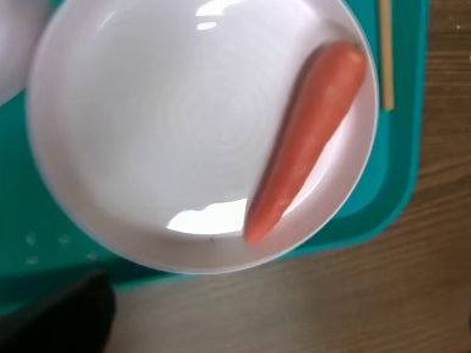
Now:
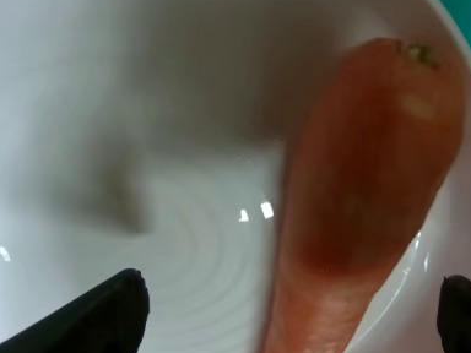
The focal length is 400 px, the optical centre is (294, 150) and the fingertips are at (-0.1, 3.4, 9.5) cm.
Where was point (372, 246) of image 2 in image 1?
[332, 110]
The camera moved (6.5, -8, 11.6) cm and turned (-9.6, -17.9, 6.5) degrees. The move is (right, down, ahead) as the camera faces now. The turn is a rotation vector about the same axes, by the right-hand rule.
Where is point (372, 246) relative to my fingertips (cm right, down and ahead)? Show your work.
Match in image 1: (332, 110)
Lens distortion: small
With the camera's turn undone = (332, 110) rotated by (9.6, 17.9, -6.5) degrees = (461, 21)
Parallax in y = 21 − 246 = -225 px
Pixels from centre = 21 − 150 = -129 px
Depth = (focal length × move down − pixels from centre × move ahead) / parallax = (400 × (-8) − (-129) × 11.6) / (-225) = (-3200 − (-1496.4)) / (-225) = -1703.6 / (-225) = 7.6 cm
Right of the camera = (x − centre x) × depth / focal length = (372 − 294) × 7.6 / 400 = 1.5 cm
Down from the camera = (y − centre y) × depth / focal length = (246 − 150) × 7.6 / 400 = 1.8 cm
From the fingertips = (right, down, depth) − fingertips = (1.5, 1.8, 7.6) − (-0.1, 3.4, 9.5) = (1.6, -1.6, -1.9) cm
Between the fingers? no
